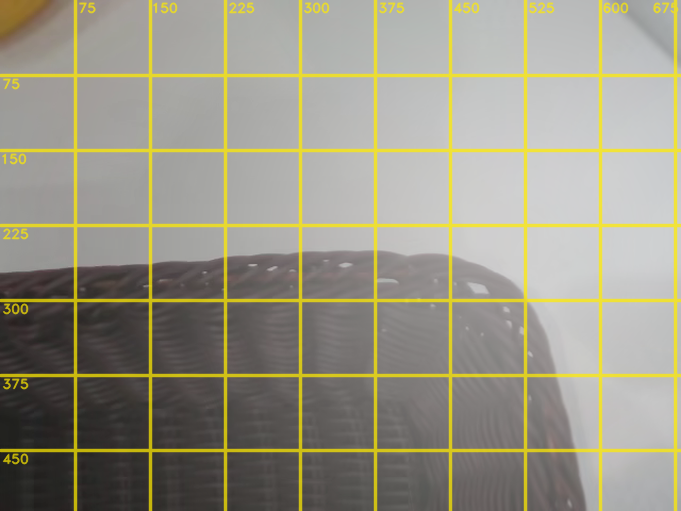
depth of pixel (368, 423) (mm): 304
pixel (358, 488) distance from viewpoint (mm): 296
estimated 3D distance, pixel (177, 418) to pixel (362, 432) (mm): 87
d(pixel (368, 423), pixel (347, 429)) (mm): 10
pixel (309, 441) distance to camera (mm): 301
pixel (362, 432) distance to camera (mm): 303
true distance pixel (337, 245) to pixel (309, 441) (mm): 95
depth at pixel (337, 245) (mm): 323
